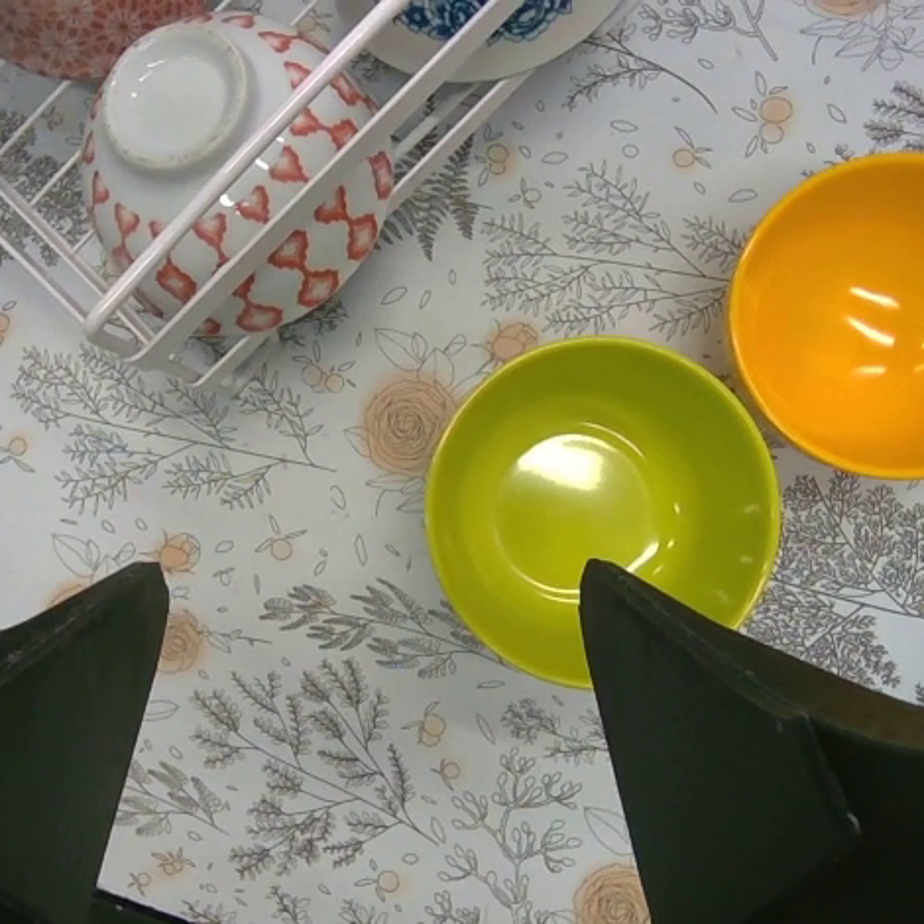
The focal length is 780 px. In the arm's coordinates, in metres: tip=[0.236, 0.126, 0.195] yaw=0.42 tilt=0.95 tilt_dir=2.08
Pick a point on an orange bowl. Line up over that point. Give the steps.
Orange bowl: pixel (873, 313)
Spot straight below the gripper: (428, 556)
Error right in the picture ~ 0.173 m
Error up in the picture ~ 0.094 m
Picture right, in the arm's axes = (cos(yaw), sin(yaw)) = (cos(0.42), sin(0.42)) = (0.913, 0.408)
Picture up, in the arm's axes = (-sin(yaw), cos(yaw)) = (-0.408, 0.913)
Move = error right * picture right + error up * picture up = 0.173 * (0.913, 0.408) + 0.094 * (-0.408, 0.913) = (0.120, 0.156) m
Target = tip + move = (0.236, 0.126) + (0.120, 0.156) = (0.356, 0.282) m
Length of the move = sqrt(0.120**2 + 0.156**2) = 0.197 m
Lined up to begin with (within 0.02 m)? 0.197 >= 0.02, so no
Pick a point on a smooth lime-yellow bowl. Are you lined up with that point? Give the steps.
Smooth lime-yellow bowl: pixel (604, 508)
Spot straight below the gripper: (428, 556)
Error right in the picture ~ 0.069 m
Error up in the picture ~ 0.019 m
Picture right, in the arm's axes = (cos(yaw), sin(yaw)) = (cos(0.42), sin(0.42)) = (0.913, 0.408)
Picture up, in the arm's axes = (-sin(yaw), cos(yaw)) = (-0.408, 0.913)
Move = error right * picture right + error up * picture up = 0.069 * (0.913, 0.408) + 0.019 * (-0.408, 0.913) = (0.055, 0.045) m
Target = tip + move = (0.236, 0.126) + (0.055, 0.045) = (0.291, 0.171) m
Length of the move = sqrt(0.055**2 + 0.045**2) = 0.071 m
Lined up (within 0.02 m)? 0.071 >= 0.02, so no
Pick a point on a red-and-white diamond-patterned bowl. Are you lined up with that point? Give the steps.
Red-and-white diamond-patterned bowl: pixel (268, 197)
Spot straight below the gripper: (428, 556)
Error right in the picture ~ -0.043 m
Error up in the picture ~ 0.114 m
Picture right, in the arm's axes = (cos(yaw), sin(yaw)) = (cos(0.42), sin(0.42)) = (0.913, 0.408)
Picture up, in the arm's axes = (-sin(yaw), cos(yaw)) = (-0.408, 0.913)
Move = error right * picture right + error up * picture up = -0.043 * (0.913, 0.408) + 0.114 * (-0.408, 0.913) = (-0.086, 0.087) m
Target = tip + move = (0.236, 0.126) + (-0.086, 0.087) = (0.150, 0.213) m
Length of the move = sqrt((-0.086)**2 + 0.087**2) = 0.122 m
Lined up (within 0.02 m)? 0.122 >= 0.02, so no
